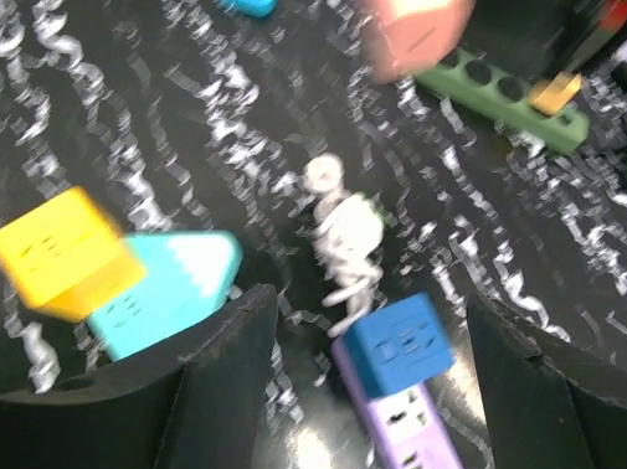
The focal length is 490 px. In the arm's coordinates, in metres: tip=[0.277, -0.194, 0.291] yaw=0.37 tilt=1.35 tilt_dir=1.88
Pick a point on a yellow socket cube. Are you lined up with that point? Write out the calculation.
Yellow socket cube: pixel (67, 262)
Spot straight below the gripper: (273, 418)
Gap right in the image: about -0.148 m
Gap up in the image: about 0.076 m
Image right, in the arm's axes = (cos(yaw), sin(yaw)) = (cos(0.37), sin(0.37)) = (0.932, 0.362)
Image up, in the arm's axes = (-sin(yaw), cos(yaw)) = (-0.362, 0.932)
Move = gap right * image right + gap up * image up = -0.148 * (0.932, 0.362) + 0.076 * (-0.362, 0.932) = (-0.165, 0.017) m
New position = tip + move = (0.277, -0.194) + (-0.165, 0.017) = (0.112, -0.177) m
Distance to move = sqrt((-0.165)^2 + 0.017^2) = 0.166 m
Lined up (within 0.02 m)? 0.166 >= 0.02, so no
